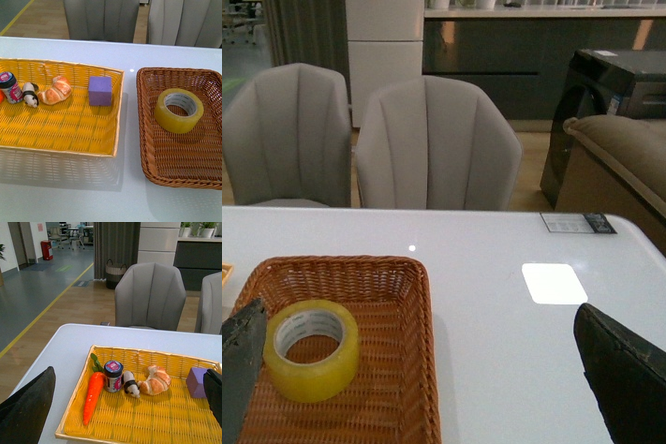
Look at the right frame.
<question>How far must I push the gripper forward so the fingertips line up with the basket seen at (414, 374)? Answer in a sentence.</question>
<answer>Looking down the gripper's axis, the fingertips are behind the basket seen at (414, 374) by 8.2 inches.</answer>
